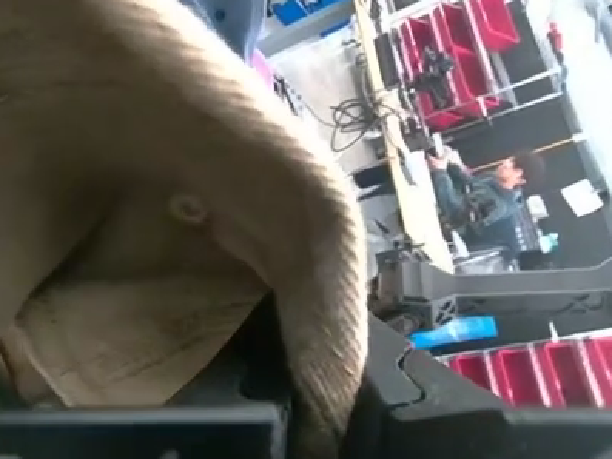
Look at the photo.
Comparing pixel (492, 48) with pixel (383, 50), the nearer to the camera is pixel (383, 50).
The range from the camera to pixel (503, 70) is 5.13 metres.
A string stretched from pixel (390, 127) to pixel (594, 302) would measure 1.67 metres.
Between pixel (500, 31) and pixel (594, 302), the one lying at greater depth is pixel (500, 31).
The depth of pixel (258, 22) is 0.44 metres.
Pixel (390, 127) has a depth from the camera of 2.15 metres.
